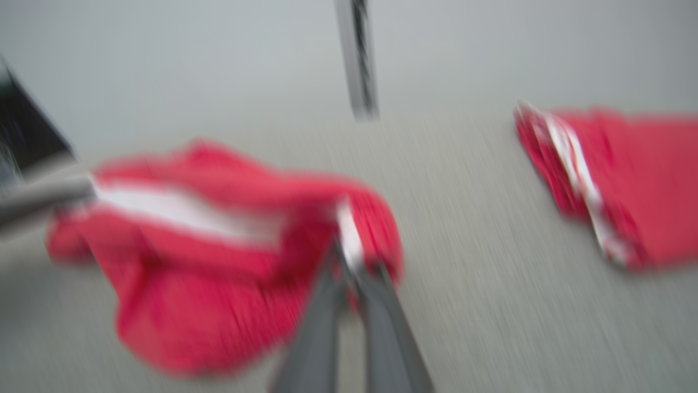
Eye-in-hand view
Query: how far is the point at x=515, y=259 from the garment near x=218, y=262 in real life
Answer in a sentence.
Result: The Euclidean distance from the garment near x=218, y=262 to the point at x=515, y=259 measures 180 mm.
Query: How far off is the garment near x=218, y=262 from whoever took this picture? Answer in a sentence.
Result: In this image, the depth of the garment near x=218, y=262 is roughly 152 mm.
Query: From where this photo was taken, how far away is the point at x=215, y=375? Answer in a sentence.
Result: The point at x=215, y=375 appears at a camera distance of 148 mm.
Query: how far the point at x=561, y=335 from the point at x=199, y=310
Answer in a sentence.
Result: The point at x=561, y=335 and the point at x=199, y=310 are 191 mm apart.
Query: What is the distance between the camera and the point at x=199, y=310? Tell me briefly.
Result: The depth of the point at x=199, y=310 is 145 mm.
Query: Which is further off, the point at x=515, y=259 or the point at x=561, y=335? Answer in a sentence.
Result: Checking the point at x=515, y=259 against the point at x=561, y=335, the farther from the camera turns out to be the point at x=515, y=259.
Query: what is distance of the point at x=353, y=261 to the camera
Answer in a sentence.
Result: The camera sees the point at x=353, y=261 at a depth of 81 mm.
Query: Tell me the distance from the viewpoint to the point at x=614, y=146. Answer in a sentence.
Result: Judging by eye, the point at x=614, y=146 is 215 mm from the camera.
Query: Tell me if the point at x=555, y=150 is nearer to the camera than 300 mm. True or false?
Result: True
